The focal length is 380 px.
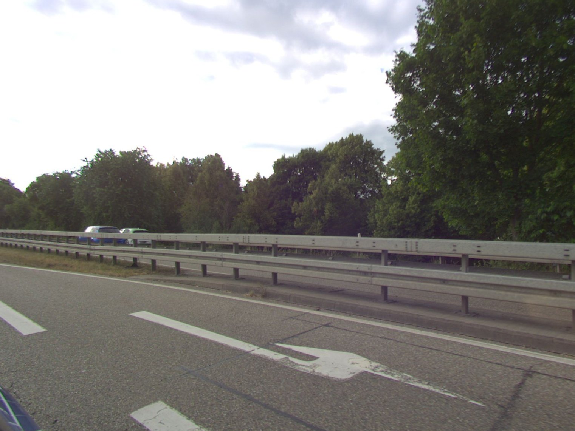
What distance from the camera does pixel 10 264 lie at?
14.8 m

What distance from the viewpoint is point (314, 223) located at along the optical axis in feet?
121

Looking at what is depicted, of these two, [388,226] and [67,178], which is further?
[67,178]

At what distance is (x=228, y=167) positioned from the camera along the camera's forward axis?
62352 mm

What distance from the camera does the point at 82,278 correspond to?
10.6m

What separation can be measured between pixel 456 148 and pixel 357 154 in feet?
88.5

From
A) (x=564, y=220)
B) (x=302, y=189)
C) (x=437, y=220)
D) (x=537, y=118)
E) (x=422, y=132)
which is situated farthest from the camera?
(x=302, y=189)

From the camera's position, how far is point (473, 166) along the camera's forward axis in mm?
14185

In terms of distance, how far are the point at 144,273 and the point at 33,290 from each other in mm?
3092

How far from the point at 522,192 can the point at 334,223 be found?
22.1 meters

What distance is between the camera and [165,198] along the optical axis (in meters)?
45.7

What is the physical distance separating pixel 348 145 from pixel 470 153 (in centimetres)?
2883

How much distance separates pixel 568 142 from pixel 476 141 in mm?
5120

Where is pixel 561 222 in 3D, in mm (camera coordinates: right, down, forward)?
(9940, 242, 13294)

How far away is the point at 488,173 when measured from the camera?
48.5 feet

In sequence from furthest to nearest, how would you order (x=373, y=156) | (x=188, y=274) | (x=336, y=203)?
1. (x=373, y=156)
2. (x=336, y=203)
3. (x=188, y=274)

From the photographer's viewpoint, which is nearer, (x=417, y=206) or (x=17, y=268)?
(x=17, y=268)

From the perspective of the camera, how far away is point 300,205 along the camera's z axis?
145ft

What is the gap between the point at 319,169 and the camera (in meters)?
45.2

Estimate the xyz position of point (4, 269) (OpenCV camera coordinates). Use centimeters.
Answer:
(-952, 176, 1313)

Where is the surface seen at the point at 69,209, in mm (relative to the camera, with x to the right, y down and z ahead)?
(-29258, -763, 52062)

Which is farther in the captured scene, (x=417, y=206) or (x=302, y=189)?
(x=302, y=189)

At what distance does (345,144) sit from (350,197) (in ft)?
26.9
